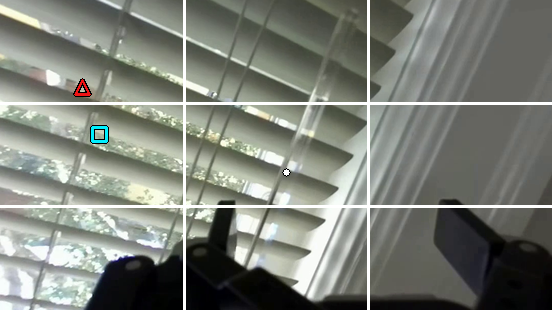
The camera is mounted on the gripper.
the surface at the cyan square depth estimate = 17.5 cm
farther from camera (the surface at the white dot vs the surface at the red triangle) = the surface at the white dot
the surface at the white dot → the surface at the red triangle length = 10.9 cm
